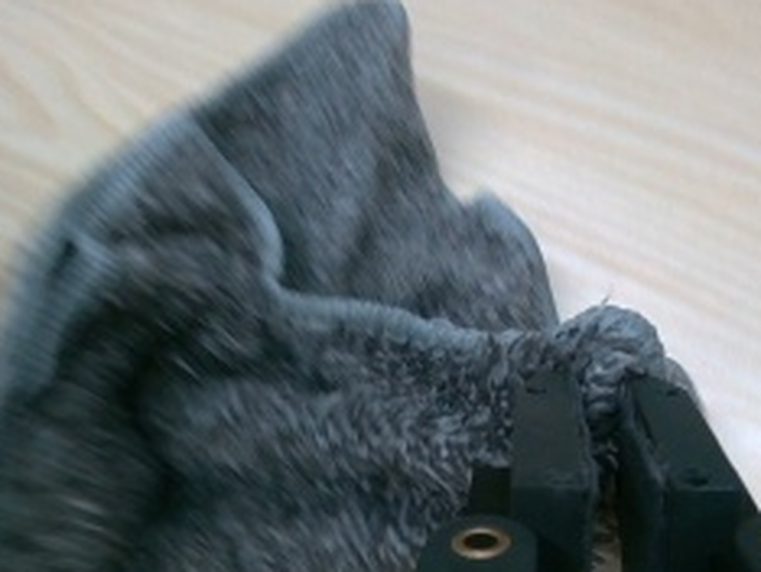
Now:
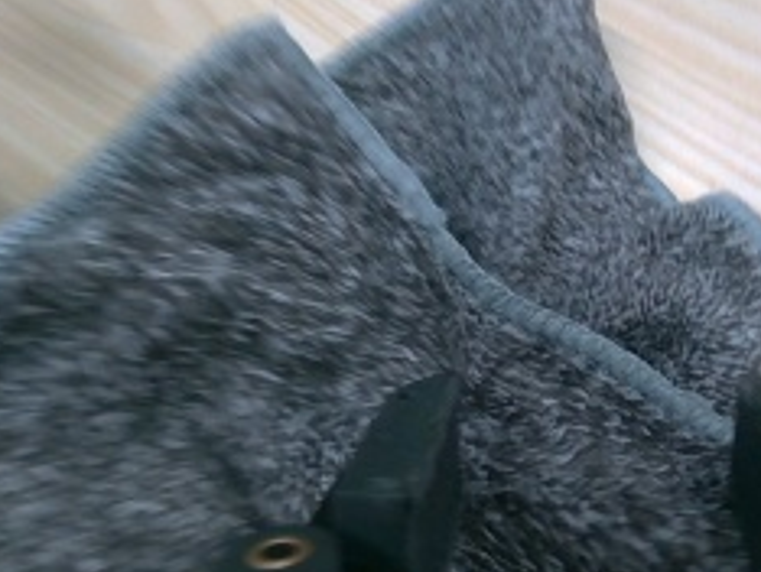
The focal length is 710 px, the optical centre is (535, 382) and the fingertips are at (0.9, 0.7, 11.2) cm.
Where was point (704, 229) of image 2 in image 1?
[471, 222]
